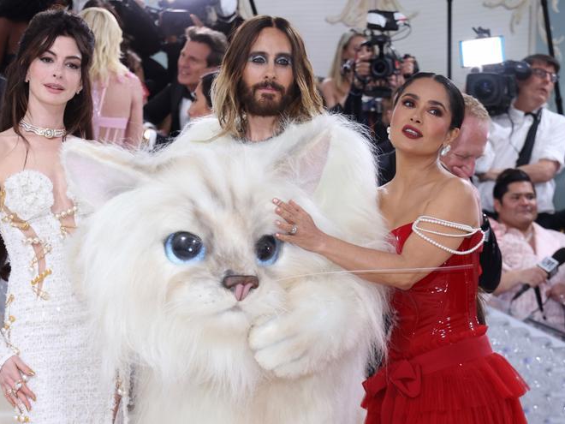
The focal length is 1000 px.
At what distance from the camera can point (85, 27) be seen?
2.84 metres

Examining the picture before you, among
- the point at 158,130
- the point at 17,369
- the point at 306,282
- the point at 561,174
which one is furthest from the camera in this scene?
the point at 561,174

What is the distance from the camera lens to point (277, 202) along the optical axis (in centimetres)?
215

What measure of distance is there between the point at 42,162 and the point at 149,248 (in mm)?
754

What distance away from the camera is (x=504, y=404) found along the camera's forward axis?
2.49 metres

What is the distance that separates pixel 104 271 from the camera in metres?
2.11

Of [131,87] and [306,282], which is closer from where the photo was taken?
[306,282]

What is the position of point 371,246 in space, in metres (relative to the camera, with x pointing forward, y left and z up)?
(2.25, -0.20, -0.08)

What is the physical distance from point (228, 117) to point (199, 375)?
0.91 m

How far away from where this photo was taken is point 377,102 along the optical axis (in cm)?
481

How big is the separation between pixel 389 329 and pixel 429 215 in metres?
0.30

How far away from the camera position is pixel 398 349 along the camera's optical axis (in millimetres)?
2546

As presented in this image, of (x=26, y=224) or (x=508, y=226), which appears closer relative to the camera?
(x=26, y=224)

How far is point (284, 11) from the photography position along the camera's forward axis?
21.9ft

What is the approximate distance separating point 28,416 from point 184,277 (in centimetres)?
75

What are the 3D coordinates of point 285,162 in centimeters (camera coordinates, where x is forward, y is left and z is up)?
(223, -1, 11)

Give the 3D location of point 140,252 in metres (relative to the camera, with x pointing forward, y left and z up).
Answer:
(2.09, 0.30, -0.08)

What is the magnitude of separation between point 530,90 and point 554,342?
1868mm

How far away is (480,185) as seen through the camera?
5813mm

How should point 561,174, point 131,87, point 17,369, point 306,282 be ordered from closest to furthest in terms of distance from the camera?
1. point 306,282
2. point 17,369
3. point 131,87
4. point 561,174

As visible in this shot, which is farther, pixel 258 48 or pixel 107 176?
pixel 258 48

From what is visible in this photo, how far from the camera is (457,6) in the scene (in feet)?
21.5

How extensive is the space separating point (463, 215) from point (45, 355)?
3.67 feet
